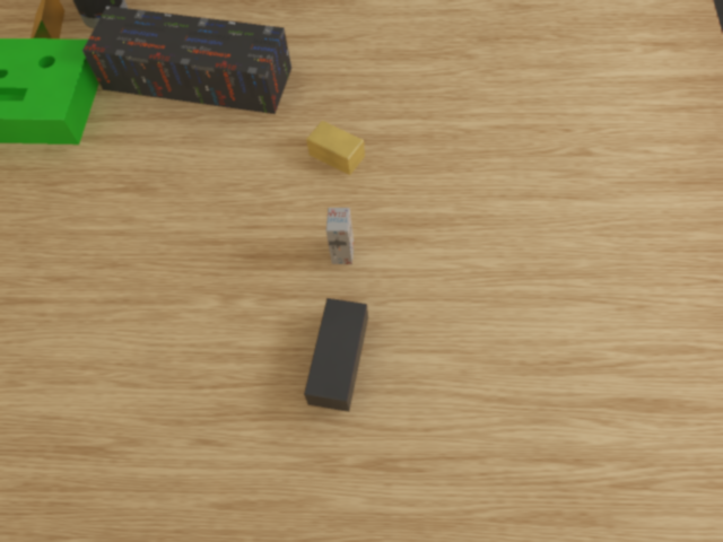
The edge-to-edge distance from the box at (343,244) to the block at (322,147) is 7.0 centimetres.
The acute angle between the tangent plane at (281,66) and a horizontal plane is 90°.
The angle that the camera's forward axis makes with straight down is 29°.
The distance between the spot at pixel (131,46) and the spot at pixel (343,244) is 29.0 centimetres.
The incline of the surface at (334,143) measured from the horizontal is 1°.
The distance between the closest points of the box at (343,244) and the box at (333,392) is 4.4 centimetres.
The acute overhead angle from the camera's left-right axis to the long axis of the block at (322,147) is 33°.
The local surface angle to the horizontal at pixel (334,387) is 0°.
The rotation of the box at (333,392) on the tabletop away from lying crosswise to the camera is 79°.
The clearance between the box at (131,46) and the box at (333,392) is 21.9 centimetres.
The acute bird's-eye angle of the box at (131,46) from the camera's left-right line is 13°.
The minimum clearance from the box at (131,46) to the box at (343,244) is 15.7 centimetres.
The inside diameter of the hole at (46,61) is 1.6 centimetres.
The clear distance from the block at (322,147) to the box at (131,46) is 5.7 centimetres.
